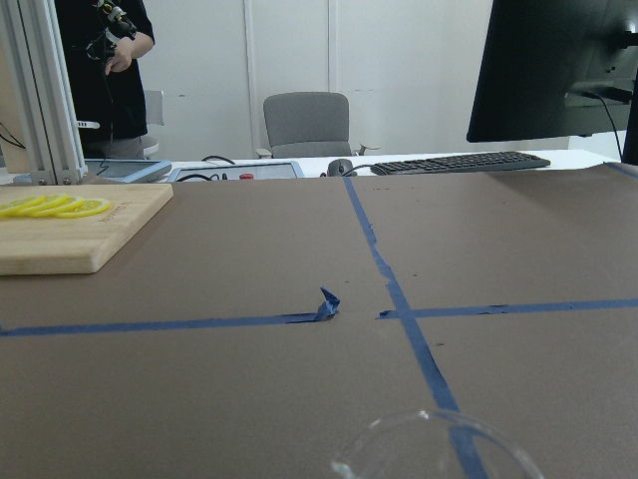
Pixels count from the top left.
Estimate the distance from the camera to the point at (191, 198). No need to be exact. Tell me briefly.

Looks like 59 centimeters.

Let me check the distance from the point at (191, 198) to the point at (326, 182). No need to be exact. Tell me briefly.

Roughly 19 centimeters.

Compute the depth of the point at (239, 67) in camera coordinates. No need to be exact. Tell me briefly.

Approximately 239 centimeters.

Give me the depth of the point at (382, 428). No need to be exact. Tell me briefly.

Around 22 centimeters.

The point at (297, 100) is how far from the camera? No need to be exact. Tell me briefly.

Estimated at 228 centimeters.

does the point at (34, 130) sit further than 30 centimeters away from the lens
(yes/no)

yes

